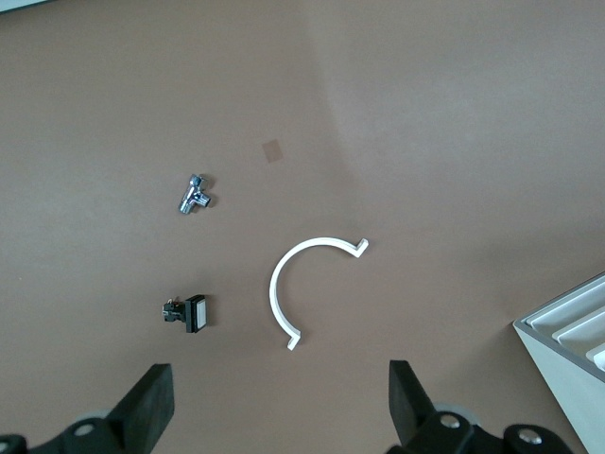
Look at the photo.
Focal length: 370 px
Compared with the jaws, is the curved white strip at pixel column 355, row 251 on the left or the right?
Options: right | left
right
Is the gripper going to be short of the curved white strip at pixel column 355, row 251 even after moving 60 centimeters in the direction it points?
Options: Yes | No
No
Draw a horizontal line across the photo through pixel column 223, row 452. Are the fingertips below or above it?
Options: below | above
above
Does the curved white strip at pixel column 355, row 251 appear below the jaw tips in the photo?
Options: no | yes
no
